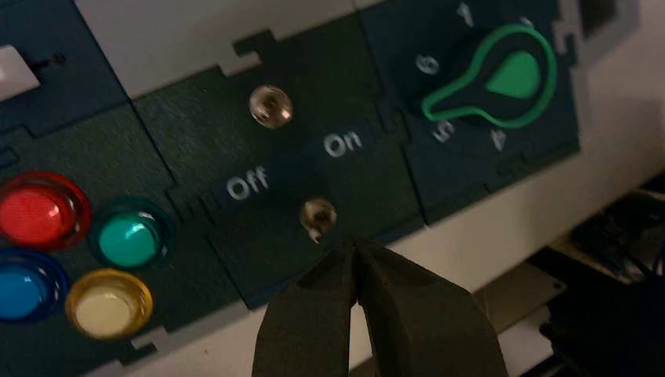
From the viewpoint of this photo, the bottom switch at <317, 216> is 16.2 cm away.
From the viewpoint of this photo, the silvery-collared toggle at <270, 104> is 14.6 cm away.
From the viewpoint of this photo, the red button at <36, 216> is 12.8 cm away.
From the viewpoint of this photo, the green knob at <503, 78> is 14.6 cm away.
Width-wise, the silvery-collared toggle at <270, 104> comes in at 1.8 cm.
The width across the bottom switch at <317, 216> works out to 1.8 cm.
